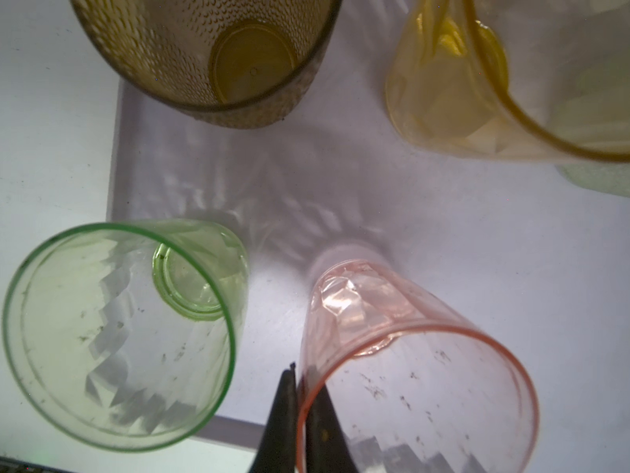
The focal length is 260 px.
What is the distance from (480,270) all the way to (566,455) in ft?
0.457

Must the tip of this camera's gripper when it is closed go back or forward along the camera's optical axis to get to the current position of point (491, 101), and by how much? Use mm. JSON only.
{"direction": "back", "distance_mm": 31}

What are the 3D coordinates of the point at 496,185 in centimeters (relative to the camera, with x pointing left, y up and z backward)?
(-10.2, 2.7, -15.7)

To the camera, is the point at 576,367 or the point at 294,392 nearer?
the point at 294,392

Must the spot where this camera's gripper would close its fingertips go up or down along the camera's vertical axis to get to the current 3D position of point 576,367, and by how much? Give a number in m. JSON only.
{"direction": "down", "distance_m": 0.028}

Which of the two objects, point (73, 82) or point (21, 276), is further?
point (73, 82)

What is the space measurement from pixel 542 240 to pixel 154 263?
0.748 ft

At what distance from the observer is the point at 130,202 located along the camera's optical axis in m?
0.147

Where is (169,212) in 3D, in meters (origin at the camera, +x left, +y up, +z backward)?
(0.085, 0.013, -0.150)

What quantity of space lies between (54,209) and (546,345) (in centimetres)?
30.9

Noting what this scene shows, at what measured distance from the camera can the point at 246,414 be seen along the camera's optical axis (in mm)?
177

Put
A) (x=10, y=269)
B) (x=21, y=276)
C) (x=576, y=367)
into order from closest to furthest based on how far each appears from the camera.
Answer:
(x=21, y=276) → (x=10, y=269) → (x=576, y=367)

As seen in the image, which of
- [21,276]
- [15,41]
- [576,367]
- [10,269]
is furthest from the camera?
[576,367]

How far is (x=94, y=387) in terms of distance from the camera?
0.100 metres

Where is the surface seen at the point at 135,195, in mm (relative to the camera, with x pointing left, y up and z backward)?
(104, 22, -147)

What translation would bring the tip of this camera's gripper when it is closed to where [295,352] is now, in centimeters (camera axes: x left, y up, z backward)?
(0.7, -2.0, -7.5)

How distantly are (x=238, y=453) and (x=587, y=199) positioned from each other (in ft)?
0.867

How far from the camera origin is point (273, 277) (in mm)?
161

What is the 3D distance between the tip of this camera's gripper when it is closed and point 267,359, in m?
0.083

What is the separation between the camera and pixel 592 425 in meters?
0.188

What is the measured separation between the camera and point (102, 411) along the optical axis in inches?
3.75

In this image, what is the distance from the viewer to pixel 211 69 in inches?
5.29

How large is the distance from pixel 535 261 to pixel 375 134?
0.119m

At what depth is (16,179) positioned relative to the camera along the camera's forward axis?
0.143 m

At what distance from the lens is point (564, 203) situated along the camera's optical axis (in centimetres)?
16.0
